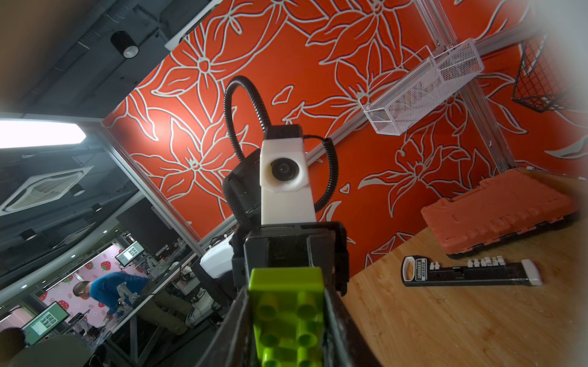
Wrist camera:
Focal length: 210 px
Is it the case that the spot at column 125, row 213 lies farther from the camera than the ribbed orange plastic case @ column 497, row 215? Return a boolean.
True
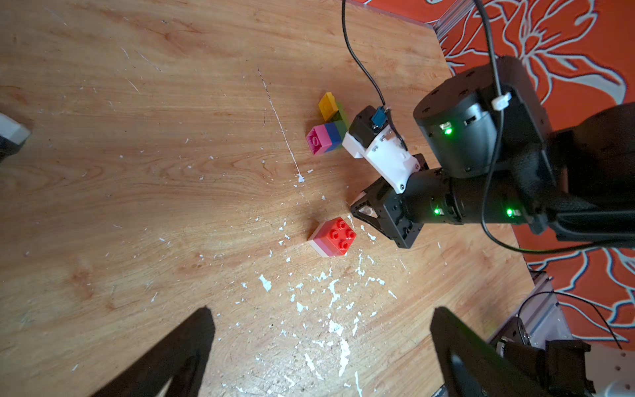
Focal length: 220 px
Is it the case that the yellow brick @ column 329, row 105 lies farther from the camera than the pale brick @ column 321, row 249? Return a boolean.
True
